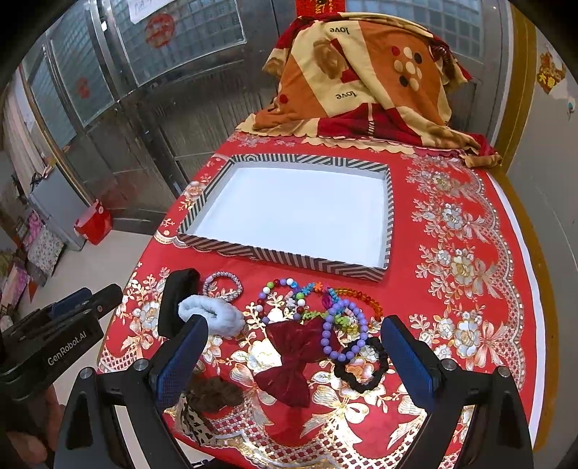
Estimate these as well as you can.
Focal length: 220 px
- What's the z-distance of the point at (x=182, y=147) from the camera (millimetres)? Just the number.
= 1004
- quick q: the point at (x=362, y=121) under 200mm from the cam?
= No
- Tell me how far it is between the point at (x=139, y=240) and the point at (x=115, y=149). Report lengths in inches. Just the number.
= 33.0
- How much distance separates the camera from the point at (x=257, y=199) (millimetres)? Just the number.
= 401
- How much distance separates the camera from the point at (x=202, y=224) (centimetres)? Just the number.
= 38.7
